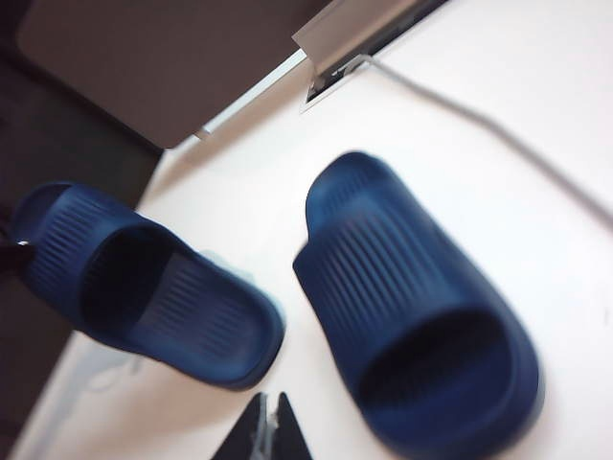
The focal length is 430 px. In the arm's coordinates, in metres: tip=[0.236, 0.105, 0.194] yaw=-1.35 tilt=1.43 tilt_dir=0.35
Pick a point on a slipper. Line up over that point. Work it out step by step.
Slipper: pixel (435, 358)
Going straight down, the gripper lands: below the image
Offset right in the image ≈ -0.031 m
Offset up in the image ≈ 0.087 m
Image right, in the arm's axes = (cos(yaw), sin(yaw)) = (cos(-1.35), sin(-1.35)) = (0.219, -0.976)
Image up, in the arm's axes = (-sin(yaw), cos(yaw)) = (0.976, 0.219)
Move = offset right × image right + offset up × image up = -0.031 × (0.219, -0.976) + 0.087 × (0.976, 0.219) = (0.078, 0.049) m
New position = tip + move = (0.236, 0.105) + (0.078, 0.049) = (0.314, 0.154) m
Length of the move = √(0.078² + 0.049²) = 0.092 m
Lined up already (within 0.02 m)? 0.092 ≥ 0.02, so no
